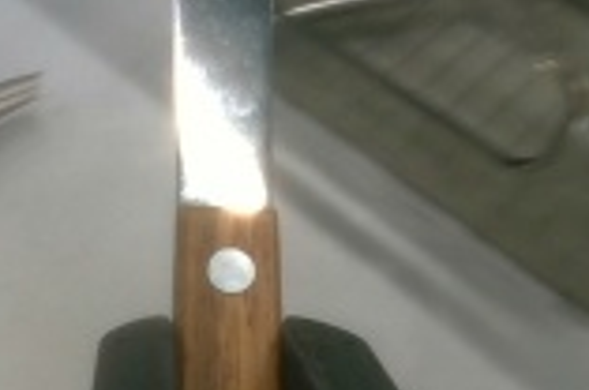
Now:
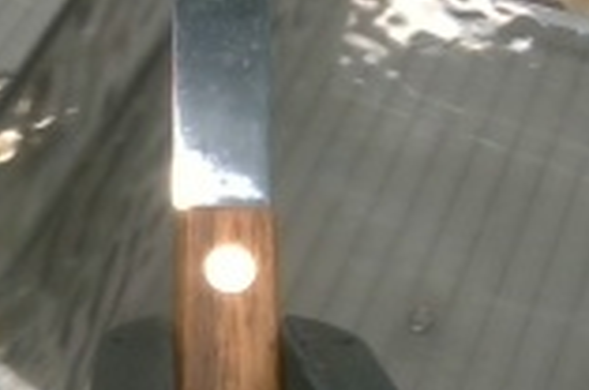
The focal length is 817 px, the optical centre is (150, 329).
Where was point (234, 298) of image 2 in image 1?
moved
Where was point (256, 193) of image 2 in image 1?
moved
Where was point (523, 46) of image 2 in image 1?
out of view
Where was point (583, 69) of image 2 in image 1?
out of view
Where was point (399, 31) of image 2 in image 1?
out of view
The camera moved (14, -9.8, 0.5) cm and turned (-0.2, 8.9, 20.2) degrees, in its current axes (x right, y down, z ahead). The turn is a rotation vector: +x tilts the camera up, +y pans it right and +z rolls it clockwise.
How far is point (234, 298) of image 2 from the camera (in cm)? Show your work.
In image 1: it moved, so can't triangulate
Depth ≈ 8.8 cm
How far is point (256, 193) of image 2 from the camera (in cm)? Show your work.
In image 1: it moved, so can't triangulate
Depth ≈ 9.1 cm
